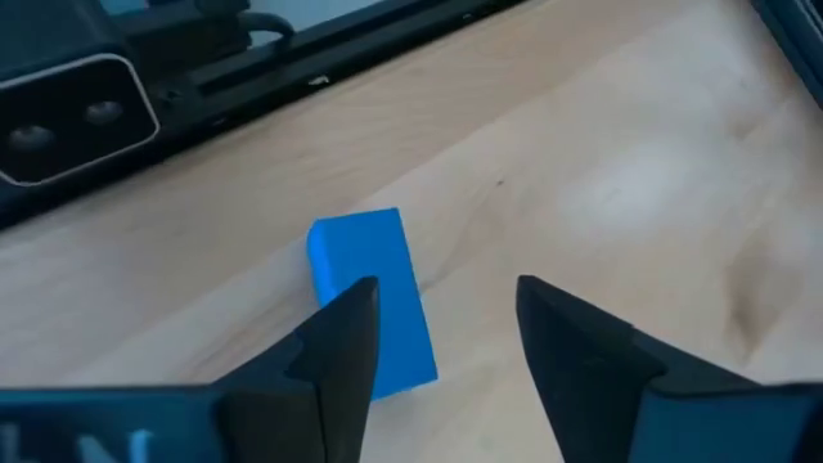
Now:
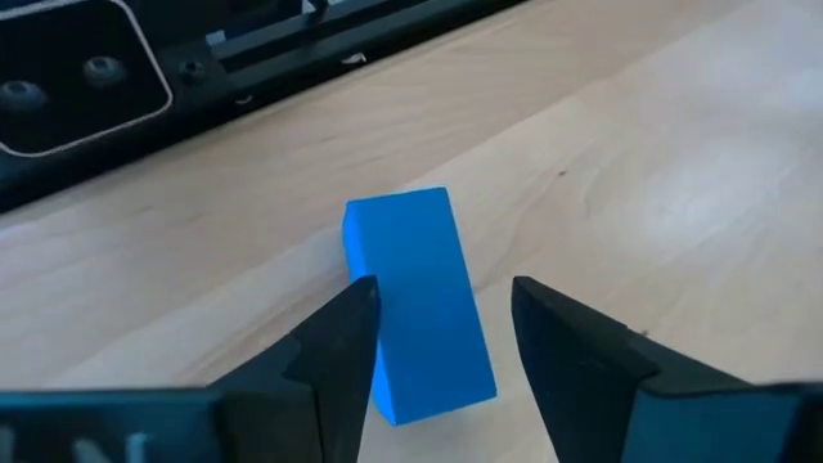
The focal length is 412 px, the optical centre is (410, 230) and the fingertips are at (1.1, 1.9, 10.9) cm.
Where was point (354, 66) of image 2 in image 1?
[318, 87]
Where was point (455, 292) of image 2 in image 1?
[404, 292]
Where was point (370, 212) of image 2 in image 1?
[334, 230]
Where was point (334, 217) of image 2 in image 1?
[302, 230]
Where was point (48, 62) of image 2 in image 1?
[57, 110]
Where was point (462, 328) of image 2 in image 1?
[409, 321]
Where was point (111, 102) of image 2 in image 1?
[106, 135]
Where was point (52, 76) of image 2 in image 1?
[58, 120]
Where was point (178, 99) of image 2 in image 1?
[163, 128]
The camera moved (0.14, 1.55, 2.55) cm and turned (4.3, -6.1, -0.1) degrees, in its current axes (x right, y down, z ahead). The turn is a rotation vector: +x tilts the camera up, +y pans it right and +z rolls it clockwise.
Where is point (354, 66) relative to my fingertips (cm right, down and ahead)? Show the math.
Match in image 1: (318, 87)
Lens distortion: small
Without the rotation = (318, 87) rotated by (-4.3, 6.1, 0.1) degrees = (365, 123)
Shift in y = 123 - 66 = 57 px
Pixels from centre = 123 - 230 = -107 px
Depth = (focal length · move down - pixels from centre · move ahead) / shift = (412 · 1.55 - (-107) · 2.55) / 57 = (638.6 - (-272.85)) / 57 = 911.45 / 57 = 16.0 cm
Right of the camera = (x - centre x) · depth / focal length = (354 - 410) · 16.0 / 412 = -2.2 cm
Down from the camera = (y - centre y) · depth / focal length = (66 - 230) · 16.0 / 412 = -6.4 cm
From the fingertips = (right, down, depth) - fingertips = (-2.2, -6.4, 16.0) - (1.1, 1.9, 10.9) = (-3.3, -8.3, 5.1) cm
If I closed now, would that point be between the fingertips? no
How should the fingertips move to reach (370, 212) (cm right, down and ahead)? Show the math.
Match in image 1: (334, 230)
Lens distortion: small
Without the rotation = (334, 230) rotated by (-4.3, 6.1, 0.1) degrees = (378, 261)
Shift in y = 261 - 212 = 49 px
Pixels from centre = 261 - 230 = 31 px
Depth = (focal length · move down - pixels from centre · move ahead) / shift = (412 · 1.55 - 31 · 2.55) / 49 = (638.6 - 79.05) / 49 = 559.55 / 49 = 11.4 cm
Right of the camera = (x - centre x) · depth / focal length = (370 - 410) · 11.4 / 412 = -1.1 cm
Down from the camera = (y - centre y) · depth / focal length = (212 - 230) · 11.4 / 412 = -0.5 cm
From the fingertips = (right, down, depth) - fingertips = (-1.1, -0.5, 11.4) - (1.1, 1.9, 10.9) = (-2.2, -2.4, 0.5) cm
If I closed now, would that point be between the fingertips? no
